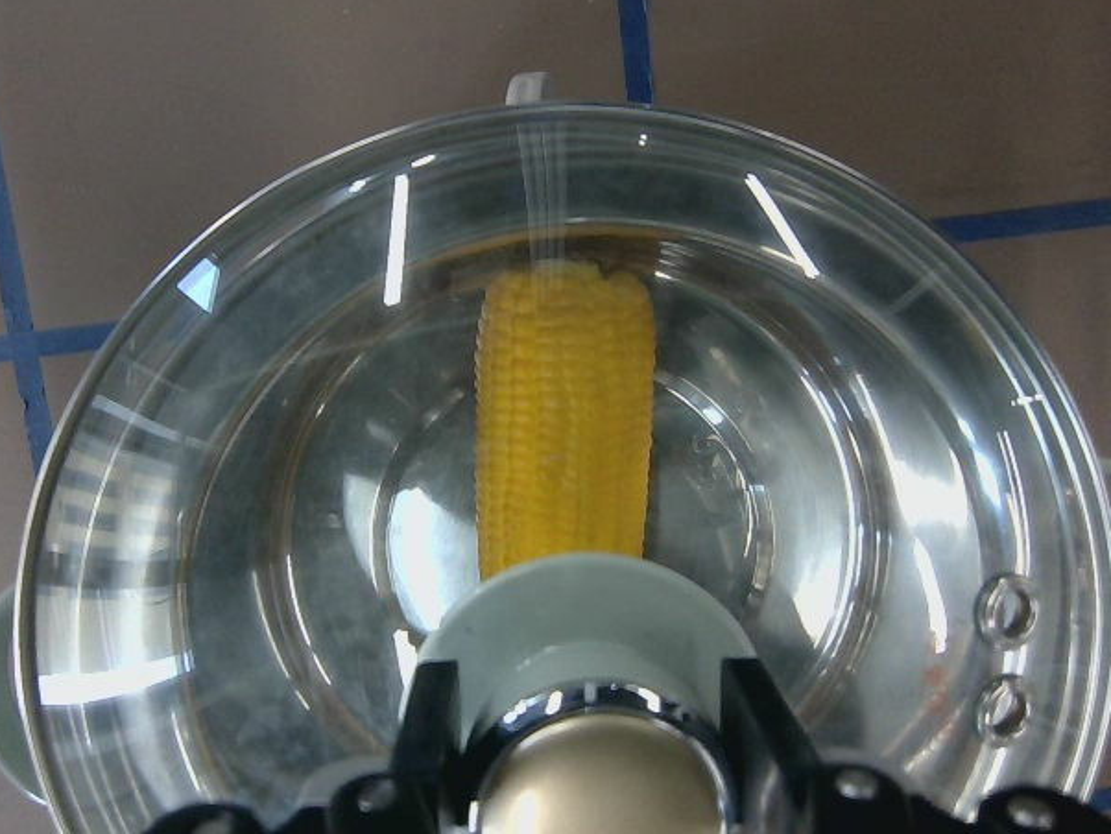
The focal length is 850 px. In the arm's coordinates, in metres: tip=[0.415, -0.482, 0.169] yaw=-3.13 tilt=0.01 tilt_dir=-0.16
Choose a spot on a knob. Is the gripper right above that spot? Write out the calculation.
Knob: pixel (602, 783)
Where the gripper would land: (589, 706)
Error right in the picture ≈ 0.000 m
Error up in the picture ≈ 0.002 m
Picture right, in the arm's axes = (cos(yaw), sin(yaw)) = (cos(-3.13), sin(-3.13)) = (-1.000, -0.012)
Picture up, in the arm's axes = (-sin(yaw), cos(yaw)) = (0.012, -1.000)
Move = error right · picture right + error up · picture up = 0.000 · (-1.000, -0.012) + 0.002 · (0.012, -1.000) = (0.000, -0.002) m
Goal = tip + move = (0.415, -0.482) + (0.000, -0.002) = (0.415, -0.484) m
Distance to move = √(0.000² + (-0.002)²) = 0.002 m
Lined up (within 0.02 m)? 0.002 < 0.02, so yes
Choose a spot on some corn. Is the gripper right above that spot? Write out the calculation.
Corn: pixel (565, 408)
Where the gripper would land: (589, 706)
Error right in the picture ≈ -0.001 m
Error up in the picture ≈ 0.047 m
Picture right, in the arm's axes = (cos(yaw), sin(yaw)) = (cos(-3.13), sin(-3.13)) = (-1.000, -0.012)
Picture up, in the arm's axes = (-sin(yaw), cos(yaw)) = (0.012, -1.000)
Move = error right · picture right + error up · picture up = -0.001 · (-1.000, -0.012) + 0.047 · (0.012, -1.000) = (0.002, -0.047) m
Goal = tip + move = (0.415, -0.482) + (0.002, -0.047) = (0.417, -0.529) m
Distance to move = √(0.002² + (-0.047)²) = 0.047 m
Lined up (within 0.02 m)? 0.047 ≥ 0.02, so no
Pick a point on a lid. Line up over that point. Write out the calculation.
Lid: pixel (262, 504)
Where the gripper would land: (589, 706)
Error right in the picture ≈ -0.088 m
Error up in the picture ≈ 0.020 m
Picture right, in the arm's axes = (cos(yaw), sin(yaw)) = (cos(-3.13), sin(-3.13)) = (-1.000, -0.012)
Picture up, in the arm's axes = (-sin(yaw), cos(yaw)) = (0.012, -1.000)
Move = error right · picture right + error up · picture up = -0.088 · (-1.000, -0.012) + 0.020 · (0.012, -1.000) = (0.088, -0.019) m
Goal = tip + move = (0.415, -0.482) + (0.088, -0.019) = (0.503, -0.501) m
Distance to move = √(0.088² + (-0.019)²) = 0.090 m
Lined up before moving (within 0.02 m)? 0.090 ≥ 0.02, so no
